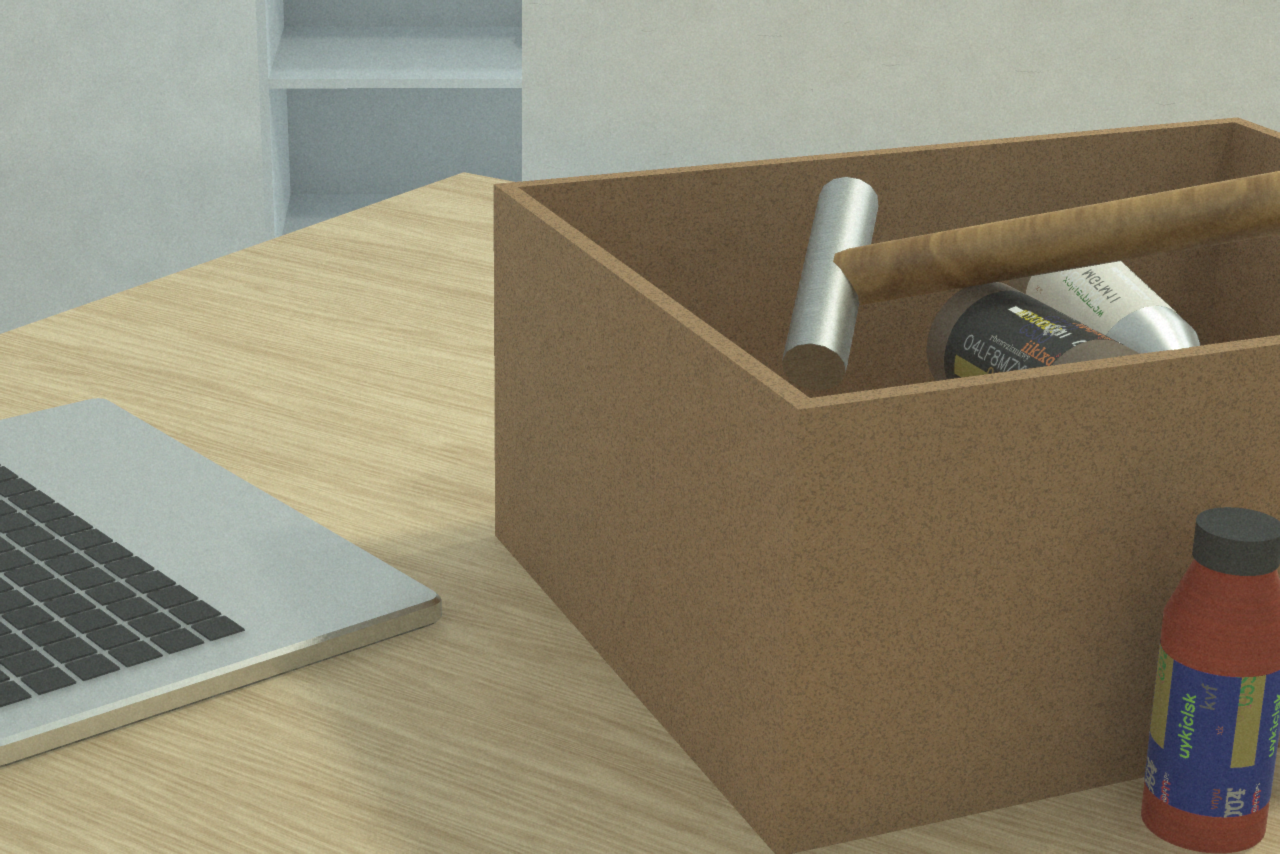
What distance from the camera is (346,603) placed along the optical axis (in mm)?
960

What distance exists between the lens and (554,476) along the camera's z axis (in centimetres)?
97.0

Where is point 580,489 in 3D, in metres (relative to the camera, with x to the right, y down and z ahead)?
(-0.025, 0.026, 0.942)

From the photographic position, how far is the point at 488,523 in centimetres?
107.1

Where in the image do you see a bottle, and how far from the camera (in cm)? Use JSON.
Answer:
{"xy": [1218, 689], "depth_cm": 78.6}

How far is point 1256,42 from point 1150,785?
74.1cm

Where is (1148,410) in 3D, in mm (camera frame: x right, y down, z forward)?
(180, -6, 798)

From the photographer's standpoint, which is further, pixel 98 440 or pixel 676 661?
pixel 98 440

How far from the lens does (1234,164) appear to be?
1139mm

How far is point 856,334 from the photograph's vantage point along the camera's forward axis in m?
1.09

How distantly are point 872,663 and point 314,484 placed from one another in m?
0.41

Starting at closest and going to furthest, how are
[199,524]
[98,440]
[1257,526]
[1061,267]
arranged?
[1257,526], [1061,267], [199,524], [98,440]

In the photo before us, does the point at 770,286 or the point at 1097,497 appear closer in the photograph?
the point at 1097,497

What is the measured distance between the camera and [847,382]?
3.597ft

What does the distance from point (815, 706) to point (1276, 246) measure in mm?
457

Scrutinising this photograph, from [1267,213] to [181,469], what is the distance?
1.718ft

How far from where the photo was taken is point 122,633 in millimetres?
927

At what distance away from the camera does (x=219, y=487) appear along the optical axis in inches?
42.34
